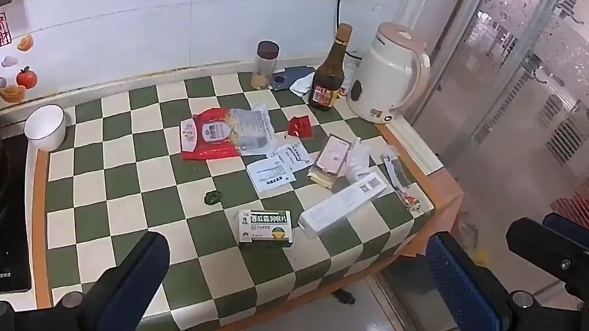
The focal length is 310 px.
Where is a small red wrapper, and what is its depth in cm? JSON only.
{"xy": [300, 125], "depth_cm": 68.3}
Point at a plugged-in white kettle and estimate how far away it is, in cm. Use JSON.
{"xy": [388, 82], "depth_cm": 68.9}
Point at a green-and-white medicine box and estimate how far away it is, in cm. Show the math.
Location: (266, 228)
Endpoints: (238, 227), (291, 228)
Apparent size = √((291 − 238)² + (228 − 227)²) = 53 px
Real size ≈ 9.0 cm
Depth = focal length × real size ÷ apparent size = 310 × 9.0 ÷ 53 = 52.6 cm
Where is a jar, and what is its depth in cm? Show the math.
Location: (267, 65)
Endpoints: (261, 89), (269, 41)
Apparent size = √((269 − 261)² + (89 − 41)²) = 49 px
Real size ≈ 12.1 cm
Depth = focal length × real size ÷ apparent size = 310 × 12.1 ÷ 49 = 76.6 cm
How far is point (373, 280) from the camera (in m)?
1.254
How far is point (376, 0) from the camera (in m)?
0.805
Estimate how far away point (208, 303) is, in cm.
39.3
